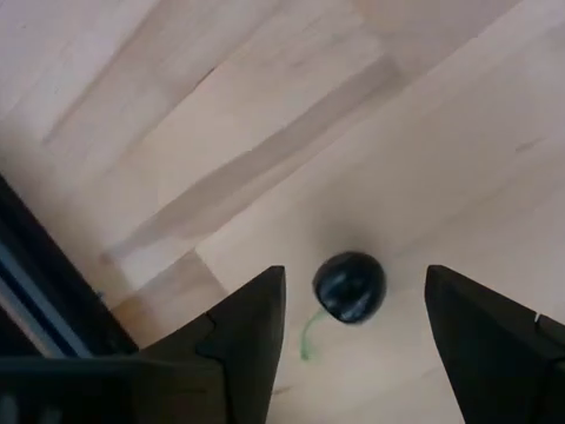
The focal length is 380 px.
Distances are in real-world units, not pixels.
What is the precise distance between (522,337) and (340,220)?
0.081m

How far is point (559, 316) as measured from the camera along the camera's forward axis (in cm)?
12.5

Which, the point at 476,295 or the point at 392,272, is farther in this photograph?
the point at 392,272

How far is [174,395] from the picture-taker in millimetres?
50

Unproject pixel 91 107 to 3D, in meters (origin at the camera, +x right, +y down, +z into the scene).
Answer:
(-0.074, -0.040, 0.153)

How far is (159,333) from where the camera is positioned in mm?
172

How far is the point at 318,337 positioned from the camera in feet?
0.493

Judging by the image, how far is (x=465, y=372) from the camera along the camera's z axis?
79mm

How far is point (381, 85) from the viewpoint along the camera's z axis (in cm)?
12.3

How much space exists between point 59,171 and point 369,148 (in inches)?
5.00

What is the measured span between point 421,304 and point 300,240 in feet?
0.166

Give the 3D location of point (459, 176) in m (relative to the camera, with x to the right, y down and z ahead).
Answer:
(0.059, -0.012, 0.123)

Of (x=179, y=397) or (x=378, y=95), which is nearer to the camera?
(x=179, y=397)

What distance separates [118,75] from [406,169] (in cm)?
11.1

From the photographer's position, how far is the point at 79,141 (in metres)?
0.158

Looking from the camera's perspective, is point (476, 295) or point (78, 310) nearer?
point (476, 295)

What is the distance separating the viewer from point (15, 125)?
0.540ft

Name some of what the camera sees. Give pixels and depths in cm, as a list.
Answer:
- dark berry (349,289): 12.8 cm
